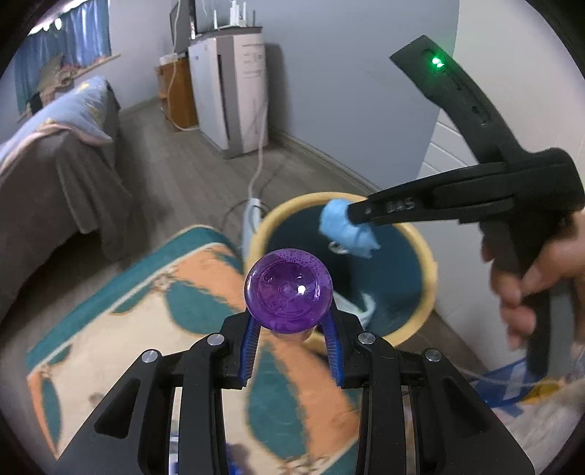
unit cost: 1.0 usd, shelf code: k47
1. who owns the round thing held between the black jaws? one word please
unknown
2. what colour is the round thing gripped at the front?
it's purple.
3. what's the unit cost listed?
the unit cost is 1.0 usd.
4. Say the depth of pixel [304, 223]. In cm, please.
Approx. 37.1 centimetres.
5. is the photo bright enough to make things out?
yes, the room is well lit and things are easy to make out.
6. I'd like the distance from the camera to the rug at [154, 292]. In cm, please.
Approx. 26.8 centimetres.
